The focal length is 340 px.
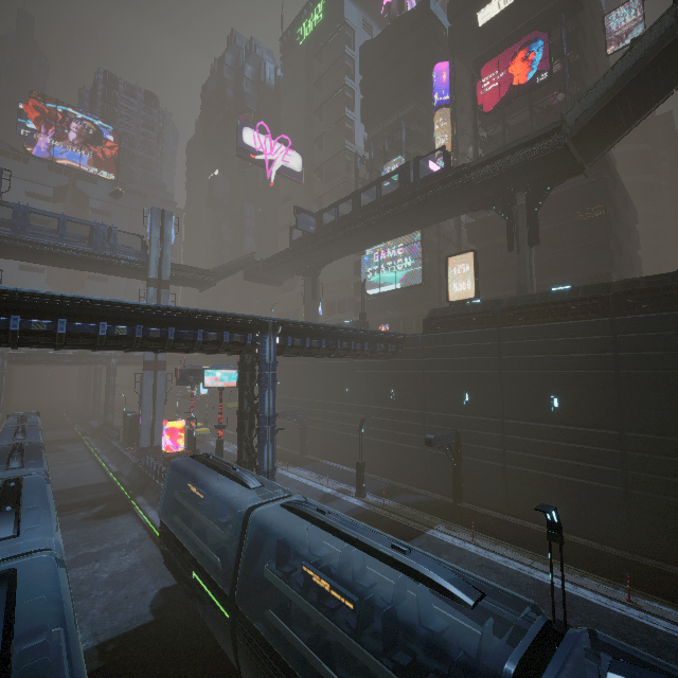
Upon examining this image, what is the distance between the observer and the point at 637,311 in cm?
1791

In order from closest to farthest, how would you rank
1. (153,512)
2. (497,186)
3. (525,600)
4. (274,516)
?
(274,516) < (525,600) < (153,512) < (497,186)

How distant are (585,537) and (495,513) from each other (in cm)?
471

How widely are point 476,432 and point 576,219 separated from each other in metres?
21.6

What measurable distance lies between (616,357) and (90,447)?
5552 centimetres

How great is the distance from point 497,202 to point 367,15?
2544 inches

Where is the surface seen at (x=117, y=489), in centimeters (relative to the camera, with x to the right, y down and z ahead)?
(-1913, 1301, 2922)

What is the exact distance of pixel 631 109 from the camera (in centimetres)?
2088

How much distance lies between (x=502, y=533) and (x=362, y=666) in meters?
13.4

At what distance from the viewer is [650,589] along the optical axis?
14203mm

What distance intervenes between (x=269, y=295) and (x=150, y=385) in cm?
4537

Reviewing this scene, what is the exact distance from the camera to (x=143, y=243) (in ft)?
124

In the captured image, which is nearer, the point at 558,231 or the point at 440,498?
the point at 440,498

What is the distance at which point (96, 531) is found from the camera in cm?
2173

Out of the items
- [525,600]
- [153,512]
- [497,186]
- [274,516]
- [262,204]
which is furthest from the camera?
[262,204]

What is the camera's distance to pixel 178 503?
1697 cm

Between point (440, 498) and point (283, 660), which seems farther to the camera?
point (440, 498)

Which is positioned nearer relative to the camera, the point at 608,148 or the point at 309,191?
the point at 608,148

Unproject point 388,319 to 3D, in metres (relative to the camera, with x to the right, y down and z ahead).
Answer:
(6.30, -2.51, 43.38)

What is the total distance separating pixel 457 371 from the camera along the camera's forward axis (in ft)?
80.3

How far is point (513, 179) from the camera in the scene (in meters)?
25.1

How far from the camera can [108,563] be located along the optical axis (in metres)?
18.2

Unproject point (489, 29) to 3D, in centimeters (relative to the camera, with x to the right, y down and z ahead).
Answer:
(1605, -3293, 3603)
